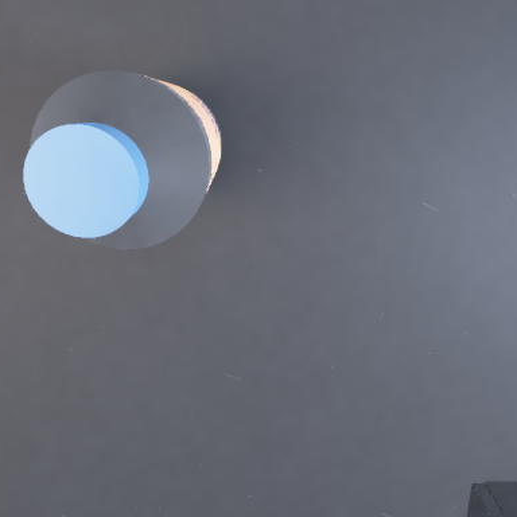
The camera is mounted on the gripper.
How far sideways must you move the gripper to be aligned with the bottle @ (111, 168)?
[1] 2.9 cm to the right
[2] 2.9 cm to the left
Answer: 2
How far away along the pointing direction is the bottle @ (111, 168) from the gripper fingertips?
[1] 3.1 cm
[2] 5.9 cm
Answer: 2
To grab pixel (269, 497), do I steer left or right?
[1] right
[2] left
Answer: 1
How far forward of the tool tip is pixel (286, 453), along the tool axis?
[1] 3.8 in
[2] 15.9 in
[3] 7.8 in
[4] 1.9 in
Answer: 3
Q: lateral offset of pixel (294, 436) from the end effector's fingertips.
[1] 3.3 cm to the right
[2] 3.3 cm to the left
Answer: 1
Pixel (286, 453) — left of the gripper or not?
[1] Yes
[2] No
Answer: 2
